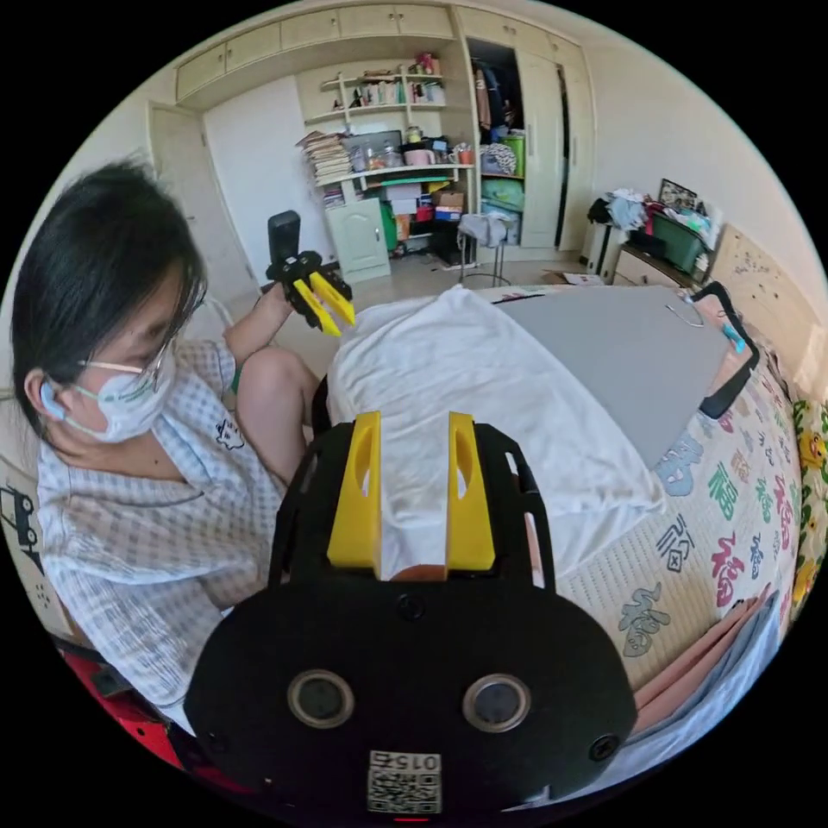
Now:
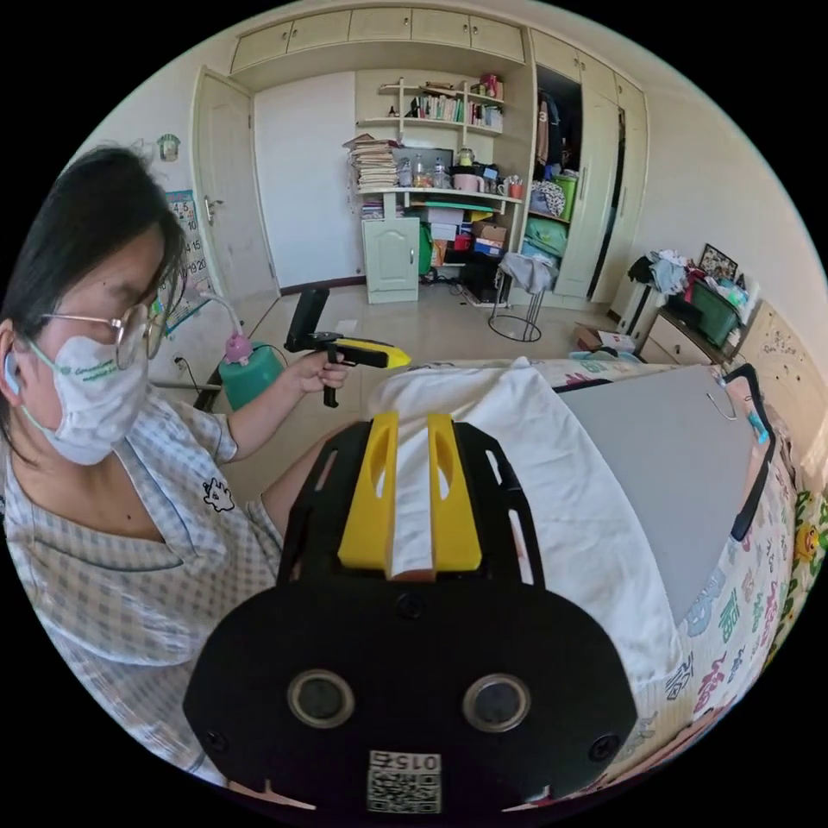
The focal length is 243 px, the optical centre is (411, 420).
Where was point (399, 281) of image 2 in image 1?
[370, 259]
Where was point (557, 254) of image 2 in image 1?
[517, 210]
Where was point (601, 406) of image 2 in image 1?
[534, 312]
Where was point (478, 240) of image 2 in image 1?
[437, 208]
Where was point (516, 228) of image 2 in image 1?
[472, 192]
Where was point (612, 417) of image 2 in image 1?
[545, 318]
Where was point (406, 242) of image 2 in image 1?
[370, 222]
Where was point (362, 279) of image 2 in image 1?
[336, 264]
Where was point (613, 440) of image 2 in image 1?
[544, 332]
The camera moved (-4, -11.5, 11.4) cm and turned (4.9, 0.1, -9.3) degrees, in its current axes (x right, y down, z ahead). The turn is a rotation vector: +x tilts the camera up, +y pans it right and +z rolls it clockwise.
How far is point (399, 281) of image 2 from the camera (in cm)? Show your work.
Same point in image 1: (370, 259)
Lens distortion: too large to triangulate
Depth by eye ≈ 160.9 cm
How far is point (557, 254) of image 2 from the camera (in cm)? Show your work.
Same point in image 1: (517, 210)
Lens distortion: too large to triangulate
Depth by eye ≈ 146.3 cm
